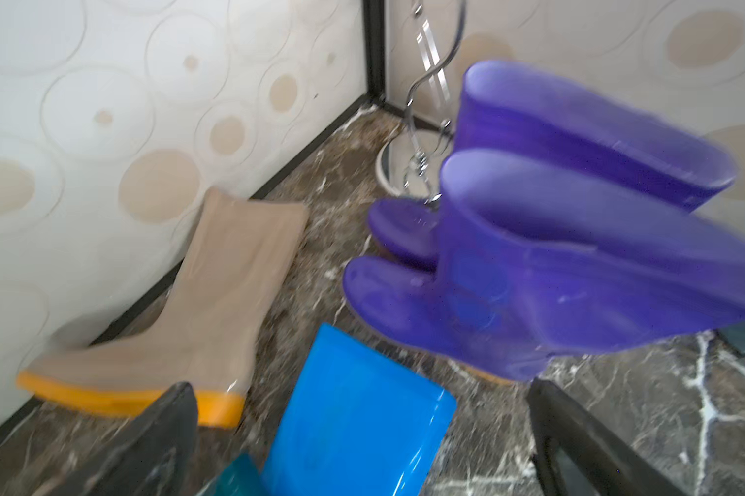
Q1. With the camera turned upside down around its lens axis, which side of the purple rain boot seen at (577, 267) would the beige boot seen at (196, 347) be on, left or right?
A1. Right

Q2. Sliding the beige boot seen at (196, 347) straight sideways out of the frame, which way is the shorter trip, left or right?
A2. Left

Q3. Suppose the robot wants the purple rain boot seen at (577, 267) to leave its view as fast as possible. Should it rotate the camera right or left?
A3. Left

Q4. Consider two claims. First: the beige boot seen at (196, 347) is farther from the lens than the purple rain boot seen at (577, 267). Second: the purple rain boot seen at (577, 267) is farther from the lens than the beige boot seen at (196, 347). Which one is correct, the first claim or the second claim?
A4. The first claim

